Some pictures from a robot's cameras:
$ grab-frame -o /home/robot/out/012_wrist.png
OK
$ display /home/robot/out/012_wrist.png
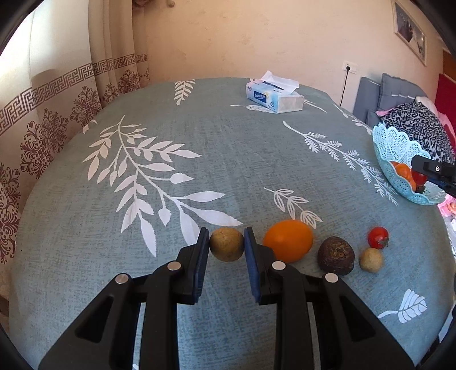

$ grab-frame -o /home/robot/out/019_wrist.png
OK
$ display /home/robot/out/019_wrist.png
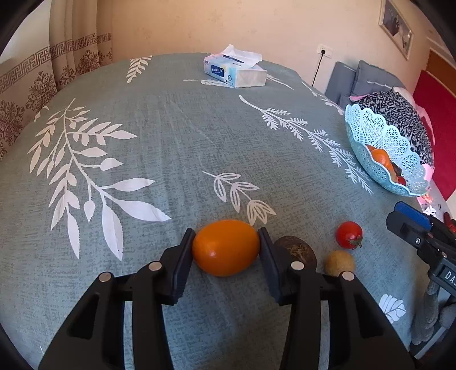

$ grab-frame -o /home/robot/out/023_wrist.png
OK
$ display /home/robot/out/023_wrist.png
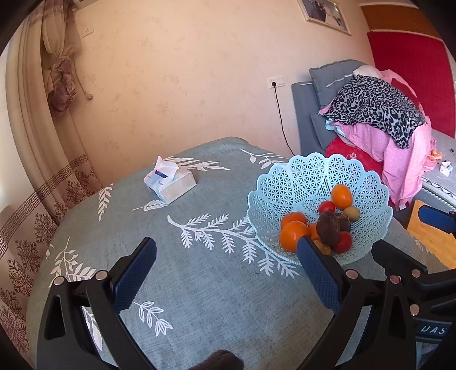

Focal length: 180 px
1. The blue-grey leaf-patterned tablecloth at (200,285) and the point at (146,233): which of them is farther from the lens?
The point at (146,233)
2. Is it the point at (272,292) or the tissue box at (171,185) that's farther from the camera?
The tissue box at (171,185)
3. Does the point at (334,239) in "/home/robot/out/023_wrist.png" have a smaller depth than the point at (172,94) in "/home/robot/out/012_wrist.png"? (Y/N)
Y
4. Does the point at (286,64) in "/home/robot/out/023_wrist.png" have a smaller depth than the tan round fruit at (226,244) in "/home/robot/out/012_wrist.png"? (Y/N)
N
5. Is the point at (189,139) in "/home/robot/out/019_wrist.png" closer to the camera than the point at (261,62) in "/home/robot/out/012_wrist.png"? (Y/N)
Y
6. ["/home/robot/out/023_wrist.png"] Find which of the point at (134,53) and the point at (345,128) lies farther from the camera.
The point at (345,128)
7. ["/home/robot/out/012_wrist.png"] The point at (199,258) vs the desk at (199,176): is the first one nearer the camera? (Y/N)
Y
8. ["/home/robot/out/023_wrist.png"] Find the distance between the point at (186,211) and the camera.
35.9 cm
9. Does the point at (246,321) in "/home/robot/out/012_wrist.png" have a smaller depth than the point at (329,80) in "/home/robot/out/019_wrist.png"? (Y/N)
Y
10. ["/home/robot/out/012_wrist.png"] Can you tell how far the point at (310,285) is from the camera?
6.4 cm
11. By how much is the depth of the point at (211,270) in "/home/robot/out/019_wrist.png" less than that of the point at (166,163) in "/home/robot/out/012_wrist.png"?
13.5 cm
